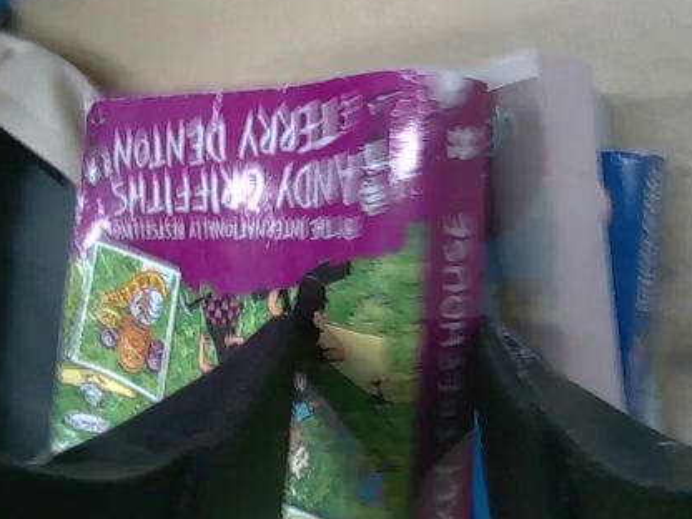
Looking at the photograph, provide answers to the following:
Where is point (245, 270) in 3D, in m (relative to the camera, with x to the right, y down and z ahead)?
(-0.023, 0.002, 0.151)

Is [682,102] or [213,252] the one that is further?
[682,102]

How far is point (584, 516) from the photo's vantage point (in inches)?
3.14

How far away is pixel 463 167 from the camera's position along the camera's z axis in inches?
4.99

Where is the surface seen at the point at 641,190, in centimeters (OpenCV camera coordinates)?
(7.9, -1.8, 16.8)

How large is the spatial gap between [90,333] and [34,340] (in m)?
0.29

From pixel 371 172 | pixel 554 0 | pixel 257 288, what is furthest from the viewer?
pixel 554 0

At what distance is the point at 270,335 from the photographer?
131mm

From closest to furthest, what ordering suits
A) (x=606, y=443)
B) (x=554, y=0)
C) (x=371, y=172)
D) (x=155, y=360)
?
(x=606, y=443)
(x=371, y=172)
(x=155, y=360)
(x=554, y=0)

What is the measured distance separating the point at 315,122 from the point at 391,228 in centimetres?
2.9

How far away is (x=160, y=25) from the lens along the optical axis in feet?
1.20

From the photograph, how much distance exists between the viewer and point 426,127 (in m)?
0.12

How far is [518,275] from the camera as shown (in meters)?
0.16

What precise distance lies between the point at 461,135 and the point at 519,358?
0.144 feet

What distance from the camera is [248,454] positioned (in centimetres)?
10.1

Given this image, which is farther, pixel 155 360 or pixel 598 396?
pixel 155 360

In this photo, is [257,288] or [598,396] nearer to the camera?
[598,396]

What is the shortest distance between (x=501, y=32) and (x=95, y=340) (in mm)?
172

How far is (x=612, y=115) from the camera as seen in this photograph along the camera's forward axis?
0.694 ft

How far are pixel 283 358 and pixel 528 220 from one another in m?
0.07

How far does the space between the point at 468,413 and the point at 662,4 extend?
15.2cm

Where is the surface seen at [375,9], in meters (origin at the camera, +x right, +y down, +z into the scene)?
(0.012, -0.105, 0.271)

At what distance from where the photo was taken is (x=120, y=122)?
17.5 centimetres
